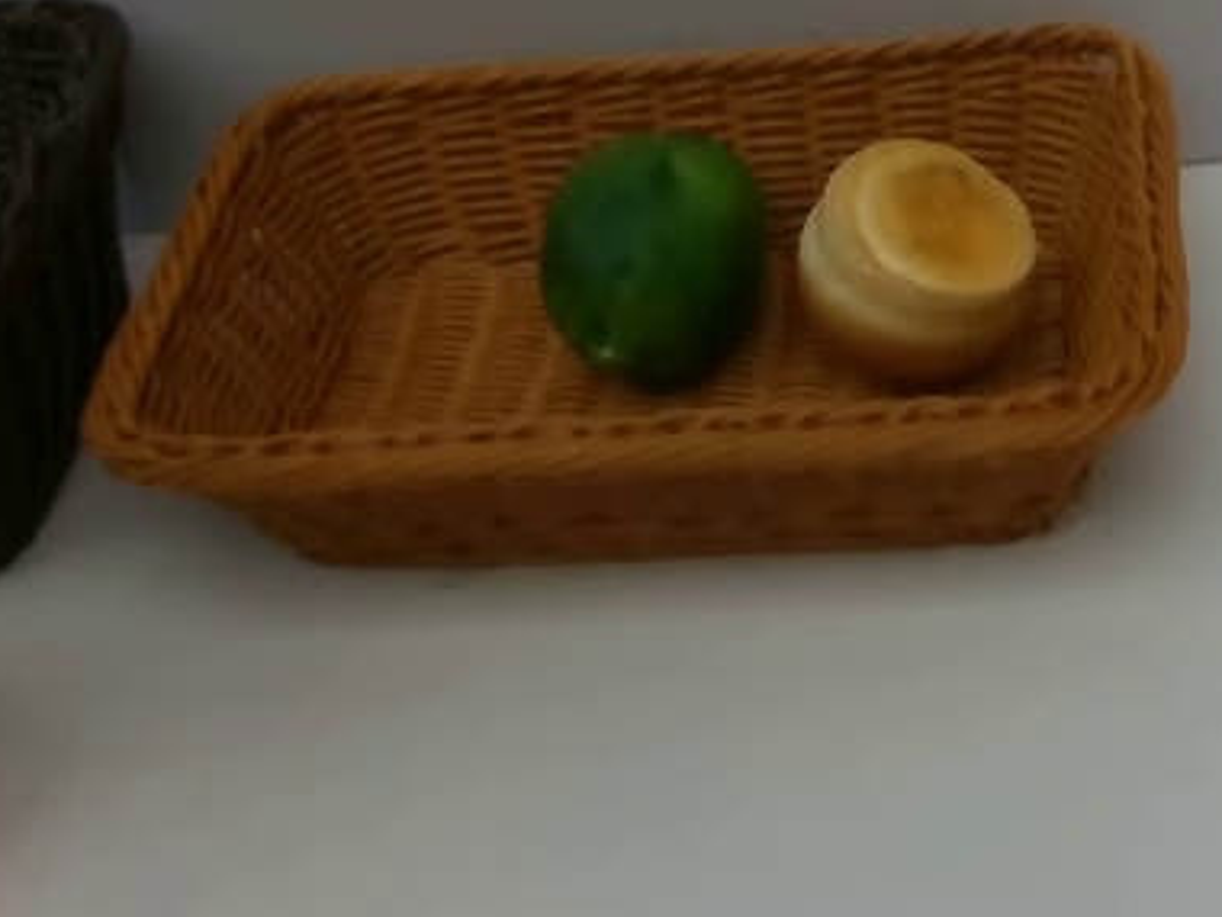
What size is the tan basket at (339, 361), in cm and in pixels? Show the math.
Real size ≈ 29.1 cm
Edge pixels: (114, 348), (1182, 272)
Size in the image = sqrt((1182 - 114)^2 + (348 - 272)^2) = 1071 px
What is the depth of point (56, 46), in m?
0.61
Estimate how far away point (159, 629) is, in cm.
56.4
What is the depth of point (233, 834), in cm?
50.6
